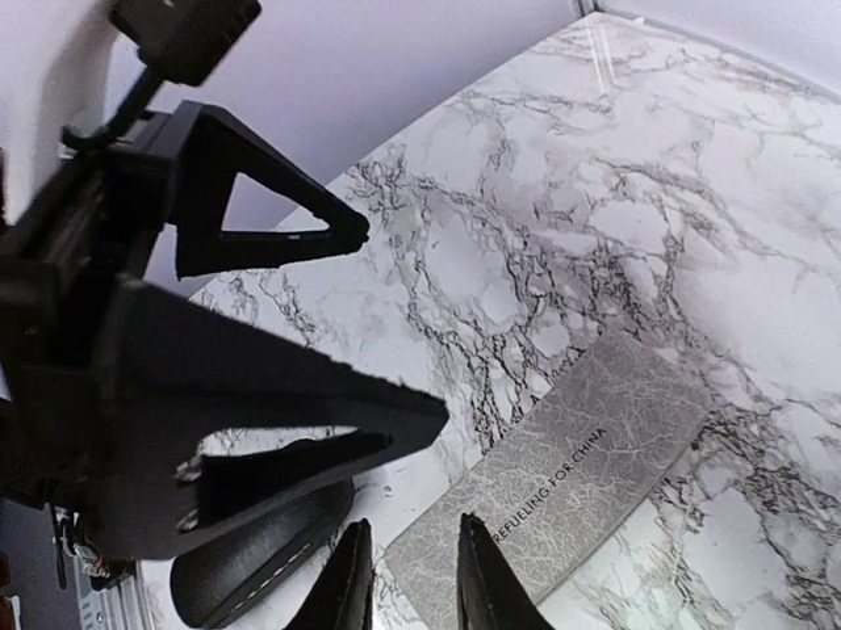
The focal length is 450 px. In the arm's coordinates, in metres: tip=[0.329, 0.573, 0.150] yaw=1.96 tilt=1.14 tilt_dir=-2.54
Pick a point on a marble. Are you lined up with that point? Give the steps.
Marble: pixel (632, 177)
Going straight down, the gripper lands at: (527, 567)
Error right in the image ~ 0.118 m
Error up in the image ~ 0.234 m
Image right, in the arm's axes = (cos(yaw), sin(yaw)) = (cos(1.96), sin(1.96)) = (-0.379, 0.925)
Image up, in the arm's axes = (-sin(yaw), cos(yaw)) = (-0.925, -0.379)
Move = error right * image right + error up * image up = 0.118 * (-0.379, 0.925) + 0.234 * (-0.925, -0.379) = (-0.261, 0.020) m
Goal = tip + move = (0.329, 0.573) + (-0.261, 0.020) = (0.068, 0.593) m
Length of the move = sqrt((-0.261)**2 + 0.020**2) = 0.262 m
Lined up (within 0.02 m)? 0.262 >= 0.02, so no
